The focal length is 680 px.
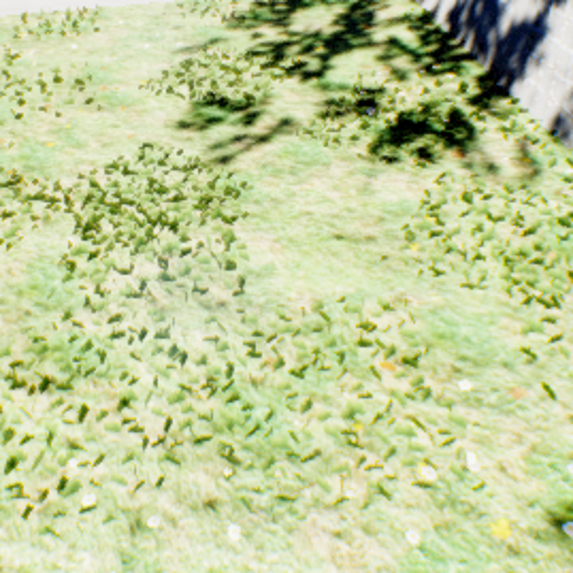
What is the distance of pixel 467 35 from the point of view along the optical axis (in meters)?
8.38

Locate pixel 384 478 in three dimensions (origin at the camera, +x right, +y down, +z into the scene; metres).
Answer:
(0.48, 0.98, 4.11)

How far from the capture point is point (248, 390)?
4480 mm

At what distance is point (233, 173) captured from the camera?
632 cm

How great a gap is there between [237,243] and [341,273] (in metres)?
0.84

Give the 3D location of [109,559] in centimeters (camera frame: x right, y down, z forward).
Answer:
(-92, 133, 368)

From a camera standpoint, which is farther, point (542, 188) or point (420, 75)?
point (420, 75)

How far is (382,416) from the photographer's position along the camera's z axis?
440cm

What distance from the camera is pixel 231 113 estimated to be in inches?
287

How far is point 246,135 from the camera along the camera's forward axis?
22.7 feet

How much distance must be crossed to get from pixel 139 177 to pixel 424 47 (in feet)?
14.3

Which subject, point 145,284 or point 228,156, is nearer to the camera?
point 145,284

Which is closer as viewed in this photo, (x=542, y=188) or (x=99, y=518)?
(x=99, y=518)

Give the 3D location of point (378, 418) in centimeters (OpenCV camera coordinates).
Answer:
(49, 72, 437)

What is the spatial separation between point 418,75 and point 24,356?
5.51 metres

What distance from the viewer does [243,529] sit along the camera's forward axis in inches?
151

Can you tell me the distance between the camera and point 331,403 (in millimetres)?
4454

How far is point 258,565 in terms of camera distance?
146 inches

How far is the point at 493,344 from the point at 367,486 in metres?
1.39

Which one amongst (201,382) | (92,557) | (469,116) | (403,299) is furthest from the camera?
(469,116)

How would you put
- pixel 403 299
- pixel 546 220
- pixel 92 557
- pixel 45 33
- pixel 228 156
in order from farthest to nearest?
1. pixel 45 33
2. pixel 228 156
3. pixel 546 220
4. pixel 403 299
5. pixel 92 557

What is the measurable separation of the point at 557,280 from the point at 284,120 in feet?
10.4

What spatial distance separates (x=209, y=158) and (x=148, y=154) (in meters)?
0.64
